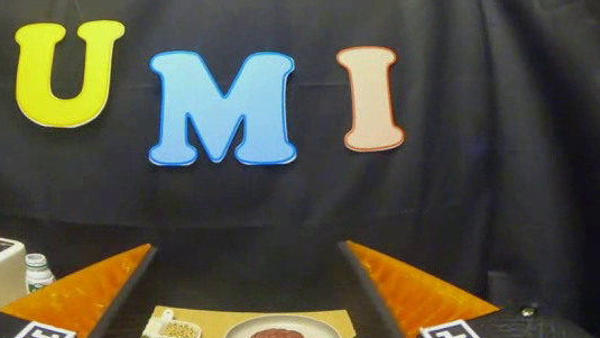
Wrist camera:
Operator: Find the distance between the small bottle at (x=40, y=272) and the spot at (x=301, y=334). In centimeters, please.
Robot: 47.1 cm
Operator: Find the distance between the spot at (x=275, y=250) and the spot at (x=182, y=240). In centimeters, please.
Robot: 22.6 cm
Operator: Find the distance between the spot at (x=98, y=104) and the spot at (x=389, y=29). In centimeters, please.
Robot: 78.0 cm
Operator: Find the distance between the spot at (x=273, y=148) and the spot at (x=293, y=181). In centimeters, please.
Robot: 10.2 cm
